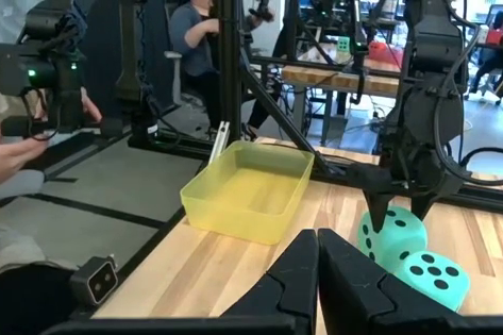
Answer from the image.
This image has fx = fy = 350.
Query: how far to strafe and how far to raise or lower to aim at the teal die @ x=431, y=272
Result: Right: 16.8 cm; down: 19.6 cm.
